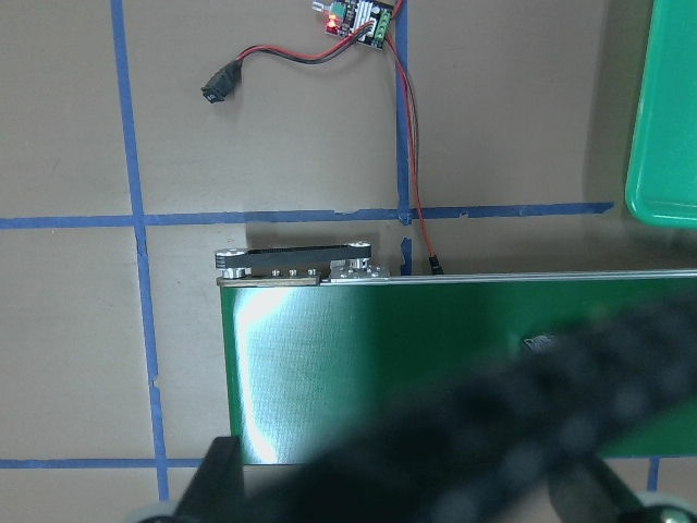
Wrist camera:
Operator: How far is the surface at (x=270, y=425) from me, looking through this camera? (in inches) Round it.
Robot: Somewhere near 16 inches.
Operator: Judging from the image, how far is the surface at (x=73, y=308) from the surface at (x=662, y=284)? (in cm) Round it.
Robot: Straight line: 50 centimetres.
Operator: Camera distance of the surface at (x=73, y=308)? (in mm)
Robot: Around 470 millimetres.
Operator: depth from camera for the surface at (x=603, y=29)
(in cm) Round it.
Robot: I'd estimate 42 centimetres.
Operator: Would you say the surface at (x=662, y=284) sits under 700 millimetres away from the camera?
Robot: Yes
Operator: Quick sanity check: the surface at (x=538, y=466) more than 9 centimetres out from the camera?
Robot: Yes
